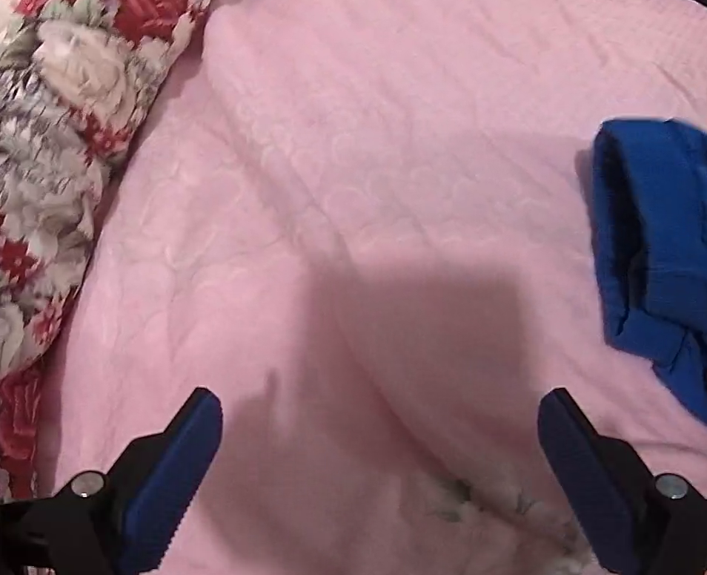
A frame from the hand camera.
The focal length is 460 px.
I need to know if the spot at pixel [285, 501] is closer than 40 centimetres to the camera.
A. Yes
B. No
A.
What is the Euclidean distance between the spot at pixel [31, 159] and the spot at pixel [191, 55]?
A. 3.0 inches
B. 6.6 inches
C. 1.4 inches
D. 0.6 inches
B.
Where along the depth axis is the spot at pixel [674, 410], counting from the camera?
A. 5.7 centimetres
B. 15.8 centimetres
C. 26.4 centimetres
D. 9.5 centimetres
B.
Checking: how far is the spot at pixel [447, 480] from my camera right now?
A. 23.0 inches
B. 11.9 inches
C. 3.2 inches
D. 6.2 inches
D.
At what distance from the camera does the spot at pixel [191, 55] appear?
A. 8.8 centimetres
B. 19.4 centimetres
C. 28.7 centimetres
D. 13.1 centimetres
C.
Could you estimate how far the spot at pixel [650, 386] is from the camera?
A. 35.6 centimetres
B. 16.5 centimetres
B.
